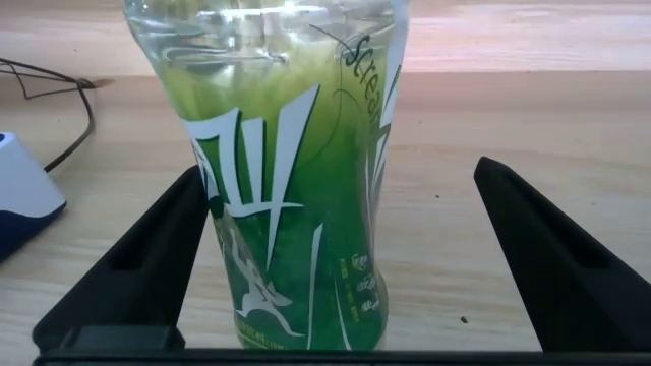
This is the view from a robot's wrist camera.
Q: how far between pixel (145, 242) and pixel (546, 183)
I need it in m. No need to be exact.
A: 0.28 metres.
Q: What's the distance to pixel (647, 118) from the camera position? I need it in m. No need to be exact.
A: 0.33 metres.
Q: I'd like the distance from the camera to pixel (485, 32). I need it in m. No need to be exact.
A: 0.42 metres.
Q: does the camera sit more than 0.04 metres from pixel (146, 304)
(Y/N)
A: Y.
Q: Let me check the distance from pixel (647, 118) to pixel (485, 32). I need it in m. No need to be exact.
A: 0.20 metres.
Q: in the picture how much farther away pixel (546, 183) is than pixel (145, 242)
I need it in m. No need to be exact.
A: 0.18 metres.
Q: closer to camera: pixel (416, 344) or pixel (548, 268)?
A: Pixel (548, 268).
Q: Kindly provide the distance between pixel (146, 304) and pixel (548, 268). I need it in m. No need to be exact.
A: 0.10 metres.
